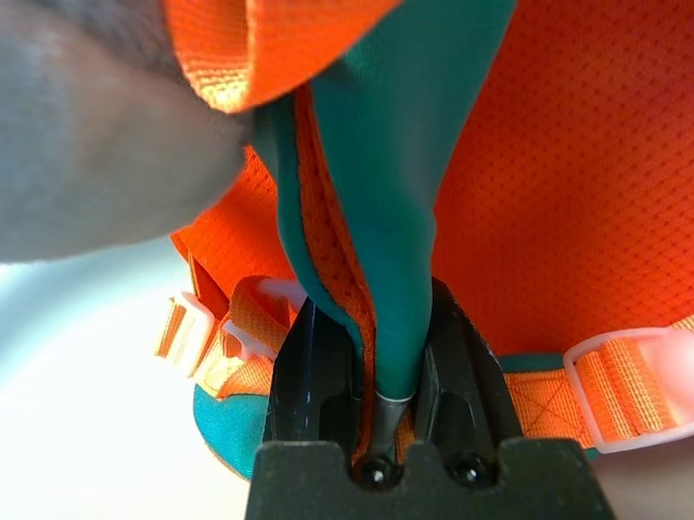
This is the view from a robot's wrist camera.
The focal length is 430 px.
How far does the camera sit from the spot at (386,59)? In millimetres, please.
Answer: Roughly 60 millimetres
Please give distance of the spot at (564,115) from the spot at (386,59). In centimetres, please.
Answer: Roughly 6 centimetres
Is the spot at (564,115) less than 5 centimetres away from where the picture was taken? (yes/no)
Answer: No
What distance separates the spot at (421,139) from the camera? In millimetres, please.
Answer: Roughly 71 millimetres
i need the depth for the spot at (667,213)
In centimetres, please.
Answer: Roughly 10 centimetres
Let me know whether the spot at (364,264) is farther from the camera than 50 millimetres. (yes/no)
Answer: Yes
